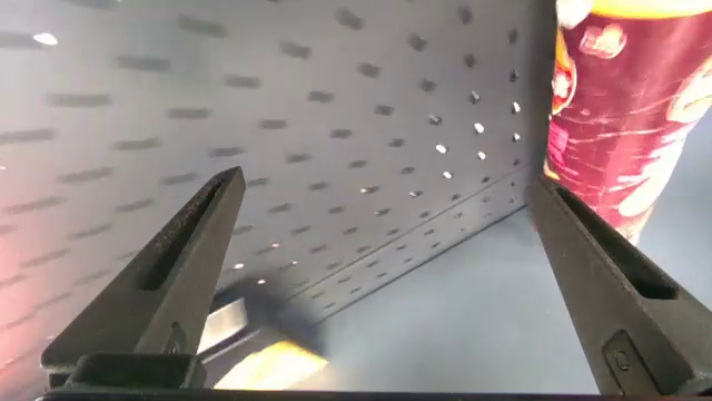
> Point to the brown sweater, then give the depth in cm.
This image doesn't seem to have a brown sweater in it.
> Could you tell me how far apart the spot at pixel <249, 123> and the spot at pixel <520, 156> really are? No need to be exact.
18 centimeters
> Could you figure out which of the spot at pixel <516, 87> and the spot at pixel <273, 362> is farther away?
the spot at pixel <273, 362>
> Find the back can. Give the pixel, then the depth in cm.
<623, 111>, 16 centimeters
